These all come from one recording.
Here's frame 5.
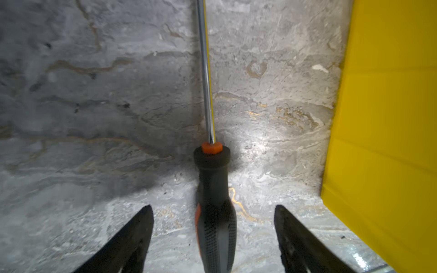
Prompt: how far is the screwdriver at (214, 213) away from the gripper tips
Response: Roughly 0.7 cm

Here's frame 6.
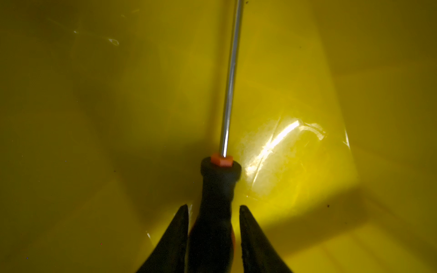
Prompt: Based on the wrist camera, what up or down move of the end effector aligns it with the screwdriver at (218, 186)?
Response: Up by 2.4 cm

